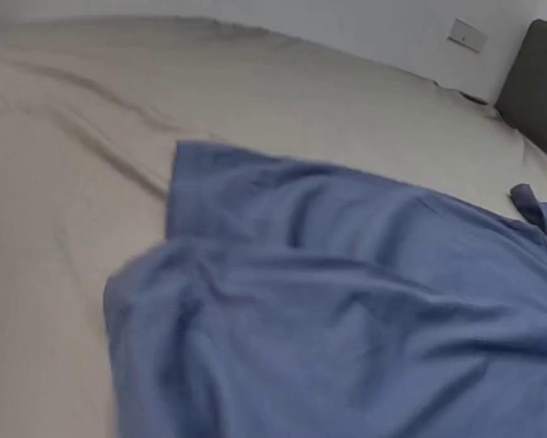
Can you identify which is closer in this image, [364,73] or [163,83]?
[163,83]

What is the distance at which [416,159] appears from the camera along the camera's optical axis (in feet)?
1.608

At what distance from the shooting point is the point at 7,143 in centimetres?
31.1

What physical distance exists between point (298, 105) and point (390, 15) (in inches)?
41.06

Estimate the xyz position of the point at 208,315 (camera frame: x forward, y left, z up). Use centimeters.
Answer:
(18.0, 3.4, -5.0)

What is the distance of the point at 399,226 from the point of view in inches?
12.28

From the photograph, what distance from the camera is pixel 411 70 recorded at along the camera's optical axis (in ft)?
4.572

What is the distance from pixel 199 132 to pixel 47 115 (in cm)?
18.8

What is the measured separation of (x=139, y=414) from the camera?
0.127m

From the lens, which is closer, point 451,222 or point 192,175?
point 192,175

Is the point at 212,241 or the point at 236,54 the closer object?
the point at 212,241

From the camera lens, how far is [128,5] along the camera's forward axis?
3.761 feet

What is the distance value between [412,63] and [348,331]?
1.485m

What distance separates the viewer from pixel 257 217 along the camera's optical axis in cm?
27.4

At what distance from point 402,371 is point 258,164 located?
0.736ft

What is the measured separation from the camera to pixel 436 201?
36.8cm

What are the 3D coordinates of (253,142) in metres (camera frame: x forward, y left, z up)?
(0.389, 0.020, 0.083)

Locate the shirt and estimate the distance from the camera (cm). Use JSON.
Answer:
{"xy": [400, 350], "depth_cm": 19.2}
